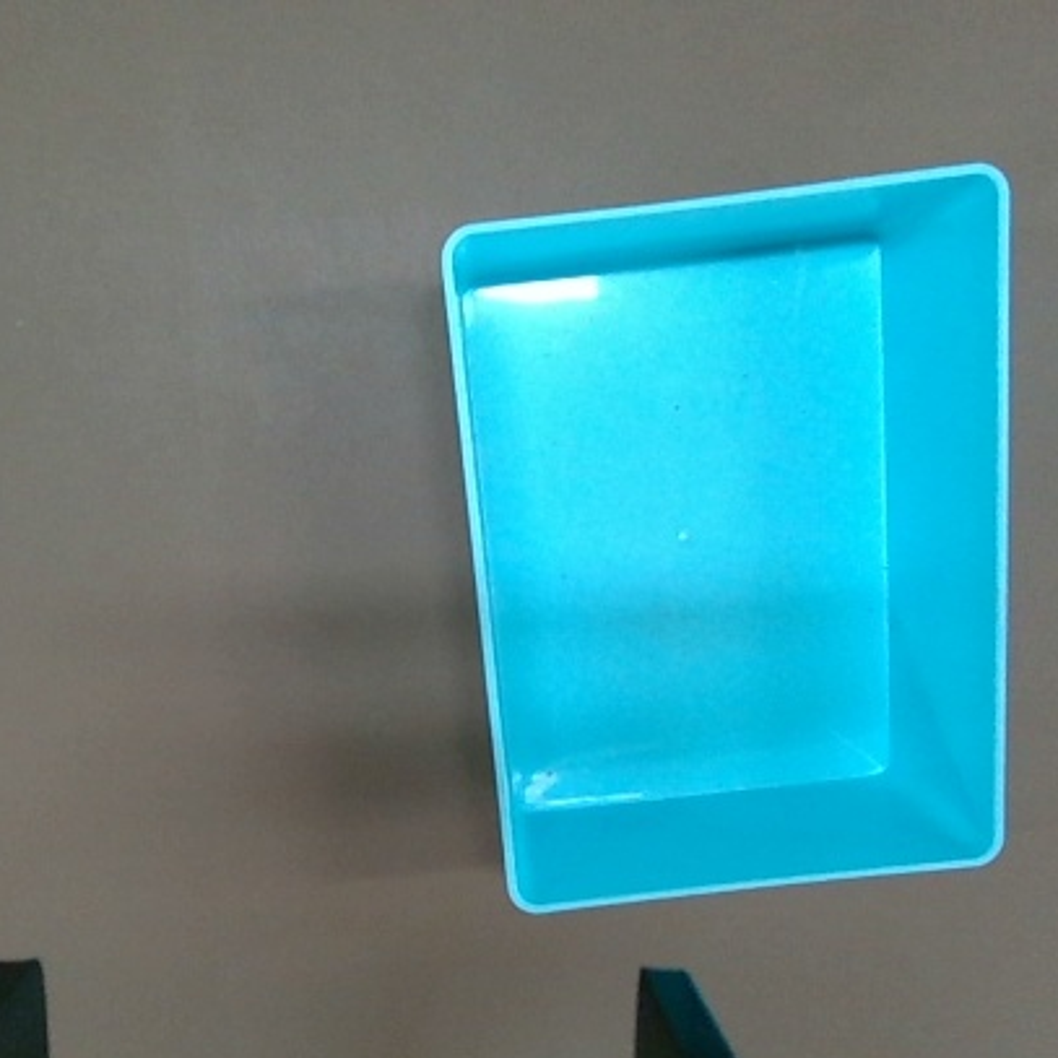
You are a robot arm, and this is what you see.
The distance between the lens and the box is 49 centimeters.
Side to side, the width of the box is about 26 centimeters.
